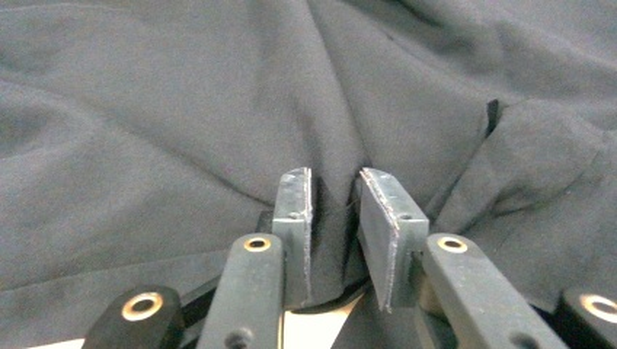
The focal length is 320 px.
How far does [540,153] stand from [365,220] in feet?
0.222

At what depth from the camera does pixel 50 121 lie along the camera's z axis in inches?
4.98

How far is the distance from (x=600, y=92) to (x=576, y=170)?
0.065 metres

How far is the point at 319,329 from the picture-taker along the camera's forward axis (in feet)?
0.306

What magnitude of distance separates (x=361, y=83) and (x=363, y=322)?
9.3 cm

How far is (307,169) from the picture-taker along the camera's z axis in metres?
0.105

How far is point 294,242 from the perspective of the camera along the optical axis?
0.243 feet

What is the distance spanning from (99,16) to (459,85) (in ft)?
0.598

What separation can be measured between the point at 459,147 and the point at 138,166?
0.120 metres

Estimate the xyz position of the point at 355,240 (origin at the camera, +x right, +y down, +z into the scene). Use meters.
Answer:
(0.016, 0.022, 0.103)

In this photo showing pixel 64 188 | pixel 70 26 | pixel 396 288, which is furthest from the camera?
pixel 70 26

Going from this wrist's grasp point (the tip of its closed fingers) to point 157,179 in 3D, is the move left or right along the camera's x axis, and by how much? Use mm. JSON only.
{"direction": "left", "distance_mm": 62}

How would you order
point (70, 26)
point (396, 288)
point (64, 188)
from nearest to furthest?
point (396, 288), point (64, 188), point (70, 26)

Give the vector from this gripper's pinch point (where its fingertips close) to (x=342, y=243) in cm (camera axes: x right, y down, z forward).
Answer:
(0.2, 1.5, -1.2)

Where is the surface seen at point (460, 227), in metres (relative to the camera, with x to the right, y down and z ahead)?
(0.049, 0.017, 0.102)

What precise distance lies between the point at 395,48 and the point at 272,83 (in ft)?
0.188

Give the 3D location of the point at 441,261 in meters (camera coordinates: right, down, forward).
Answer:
(0.026, 0.017, 0.061)

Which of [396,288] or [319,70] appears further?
[319,70]

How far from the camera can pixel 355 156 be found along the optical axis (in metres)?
0.114

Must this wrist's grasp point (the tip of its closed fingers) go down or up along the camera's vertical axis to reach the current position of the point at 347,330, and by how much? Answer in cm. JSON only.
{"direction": "down", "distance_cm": 3.9}

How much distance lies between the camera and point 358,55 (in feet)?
0.464

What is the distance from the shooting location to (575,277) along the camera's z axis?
0.319 feet

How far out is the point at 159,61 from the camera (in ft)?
0.486

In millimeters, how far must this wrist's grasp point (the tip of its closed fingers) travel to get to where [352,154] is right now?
15

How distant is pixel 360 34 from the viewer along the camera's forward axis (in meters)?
0.146

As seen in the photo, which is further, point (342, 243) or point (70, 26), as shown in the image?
point (70, 26)
